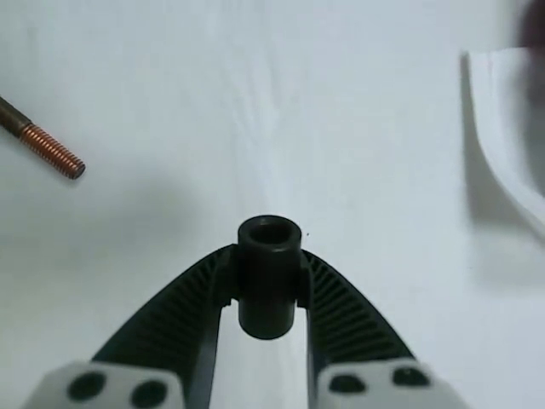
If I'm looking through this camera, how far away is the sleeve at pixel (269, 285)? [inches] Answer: 4.6 in.
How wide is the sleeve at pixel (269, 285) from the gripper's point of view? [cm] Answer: My estimate is 2.0 cm.
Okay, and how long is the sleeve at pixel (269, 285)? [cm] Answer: Maybe 4.1 cm.
